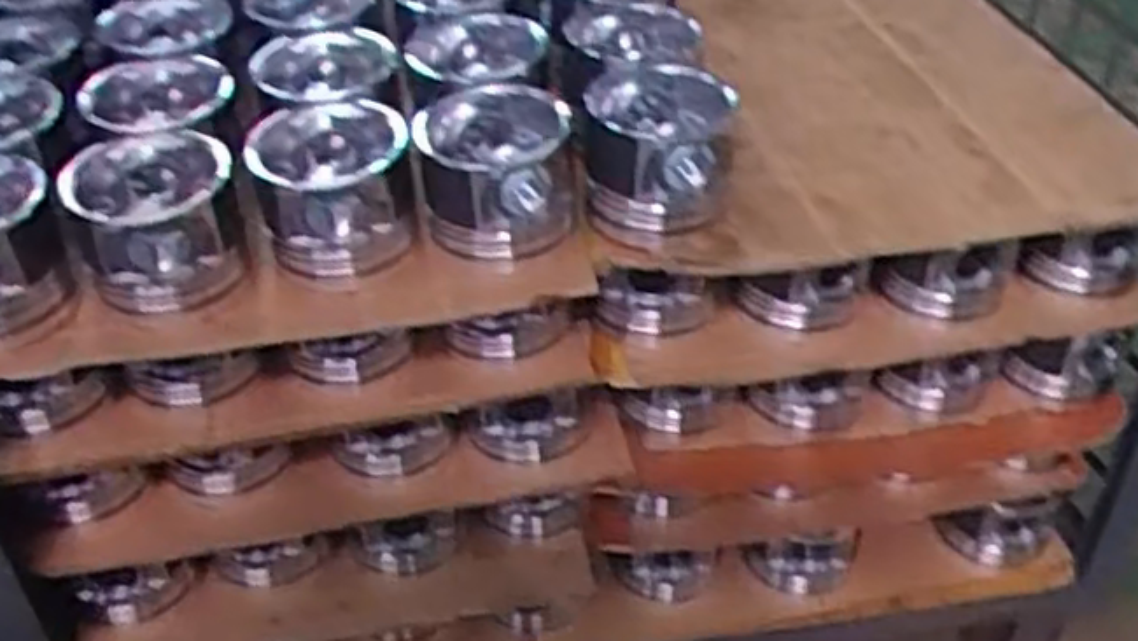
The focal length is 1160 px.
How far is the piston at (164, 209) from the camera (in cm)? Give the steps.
Edges: (69, 220), (242, 220)
True span ≈ 12.3 cm
Apparent span = 242 - 69 = 173 px
Depth = focal length * true span / apparent span = 1160 * 12.3 / 173 = 82.5 cm
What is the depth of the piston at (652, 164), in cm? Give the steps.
Edges: (650, 61), (650, 245)
True span ≈ 14.1 cm
Apparent span = 245 - 61 = 184 px
Depth = focal length * true span / apparent span = 1160 * 14.1 / 184 = 88.9 cm
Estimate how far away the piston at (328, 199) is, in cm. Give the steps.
Edges: (327, 102), (327, 278)
True span ≈ 13.1 cm
Apparent span = 278 - 102 = 176 px
Depth = focal length * true span / apparent span = 1160 * 13.1 / 176 = 86.3 cm
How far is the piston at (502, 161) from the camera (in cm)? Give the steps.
Edges: (493, 84), (493, 260)
True span ≈ 13.2 cm
Apparent span = 260 - 84 = 176 px
Depth = focal length * true span / apparent span = 1160 * 13.2 / 176 = 87.0 cm
